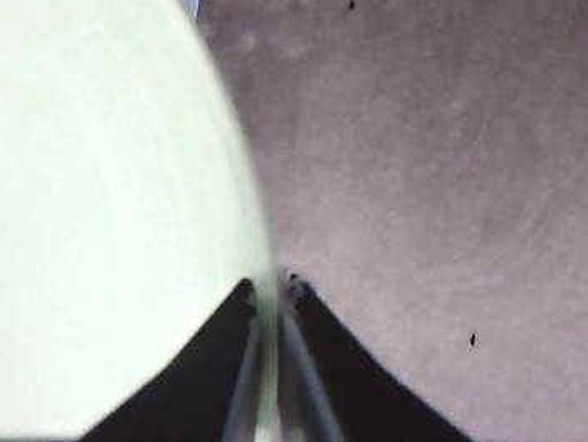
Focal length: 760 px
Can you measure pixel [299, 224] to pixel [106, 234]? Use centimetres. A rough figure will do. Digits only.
23
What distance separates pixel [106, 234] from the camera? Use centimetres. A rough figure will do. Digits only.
16
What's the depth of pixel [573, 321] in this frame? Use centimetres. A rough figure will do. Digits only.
35
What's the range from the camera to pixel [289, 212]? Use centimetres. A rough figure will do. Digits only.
38
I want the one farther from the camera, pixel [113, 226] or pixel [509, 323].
pixel [509, 323]
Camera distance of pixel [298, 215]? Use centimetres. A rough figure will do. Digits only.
38
